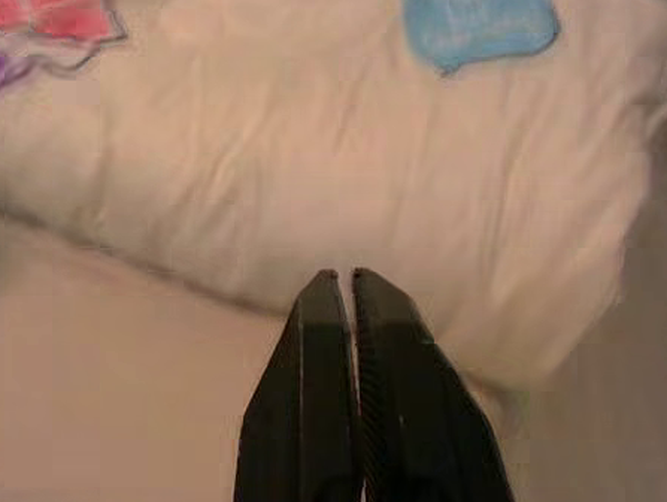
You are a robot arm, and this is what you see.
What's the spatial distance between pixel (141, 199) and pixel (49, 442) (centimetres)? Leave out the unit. 12.2
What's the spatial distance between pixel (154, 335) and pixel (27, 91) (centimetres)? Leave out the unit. 14.1
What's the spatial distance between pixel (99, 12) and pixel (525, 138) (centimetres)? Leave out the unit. 23.0
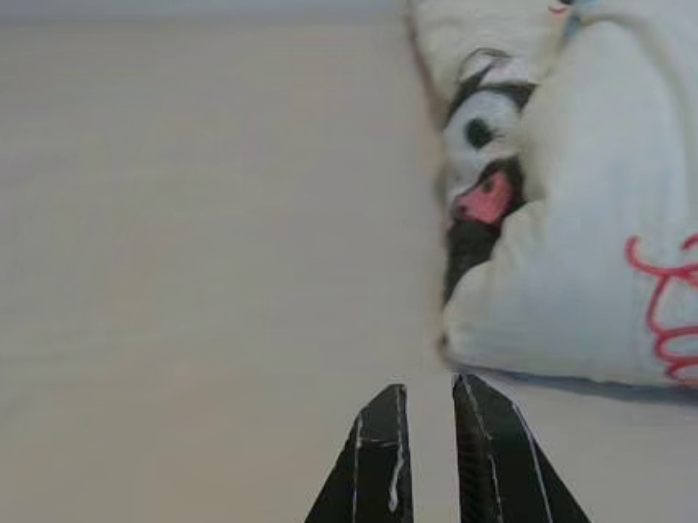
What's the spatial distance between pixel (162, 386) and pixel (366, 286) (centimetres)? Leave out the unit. 11.9
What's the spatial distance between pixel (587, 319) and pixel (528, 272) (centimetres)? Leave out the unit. 3.1
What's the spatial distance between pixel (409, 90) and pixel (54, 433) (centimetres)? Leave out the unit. 42.3
